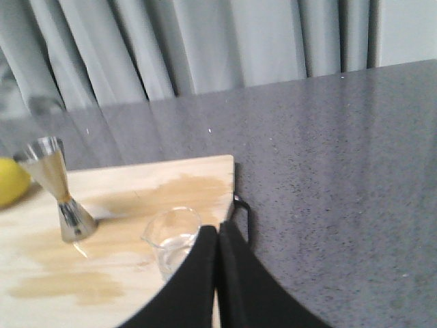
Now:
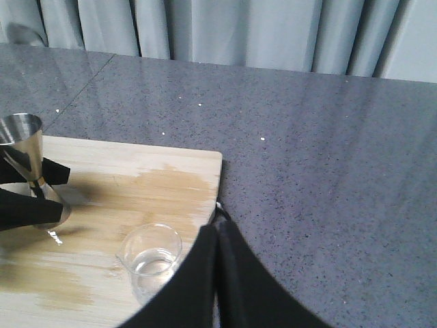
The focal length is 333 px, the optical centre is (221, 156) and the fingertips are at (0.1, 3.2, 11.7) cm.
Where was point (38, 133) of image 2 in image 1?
[59, 149]
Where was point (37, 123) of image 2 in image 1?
[58, 144]
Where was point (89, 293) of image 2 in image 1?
[119, 287]
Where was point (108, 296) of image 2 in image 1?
[139, 287]
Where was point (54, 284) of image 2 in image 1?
[87, 284]
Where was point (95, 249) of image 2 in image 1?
[123, 250]
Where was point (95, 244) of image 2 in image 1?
[123, 247]
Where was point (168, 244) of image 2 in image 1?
[193, 229]
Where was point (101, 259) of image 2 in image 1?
[129, 257]
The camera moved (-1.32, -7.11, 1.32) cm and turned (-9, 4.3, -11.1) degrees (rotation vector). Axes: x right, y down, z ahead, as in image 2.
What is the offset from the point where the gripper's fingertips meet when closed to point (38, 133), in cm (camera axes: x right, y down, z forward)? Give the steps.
Match in image 1: (59, 149)
Lens distortion: small
Without the rotation = (59, 149) rotated by (9, -4.3, 11.1) degrees = (33, 59)
Disparity in y = 59 - 133 = -74 px
Pixels from centre = 59 - 156 = -97 px
Depth = (focal length · move down - pixels from centre · move ahead) / disparity = (333 · (-7.11) - (-97) · 1.32) / (-74) = (-2367.63 - (-128.04)) / (-74) = -2239.59 / (-74) = 30.3 cm
Right of the camera ≈ -16.4 cm
Down from the camera ≈ -2.1 cm
From the fingertips = (right, down, depth) - fingertips = (-16.4, -2.1, 30.3) - (0.1, 3.2, 11.7) = (-16.5, -5.3, 18.6) cm
Between the fingers? no
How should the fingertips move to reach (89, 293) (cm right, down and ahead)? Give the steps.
Match in image 1: (119, 287)
Lens distortion: small
Without the rotation = (119, 287) rotated by (9, -4.3, 11.1) degrees = (78, 209)
Disparity in y = 209 - 293 = -84 px
Pixels from centre = 209 - 156 = 53 px
Depth = (focal length · move down - pixels from centre · move ahead) / disparity = (333 · (-7.11) - 53 · 1.32) / (-84) = (-2367.63 - 69.96) / (-84) = -2437.59 / (-84) = 29.0 cm
Right of the camera ≈ -11.4 cm
Down from the camera ≈ 11.7 cm
From the fingertips = (right, down, depth) - fingertips = (-11.4, 11.7, 29.0) - (0.1, 3.2, 11.7) = (-11.5, 8.5, 17.3) cm
Between the fingers? no
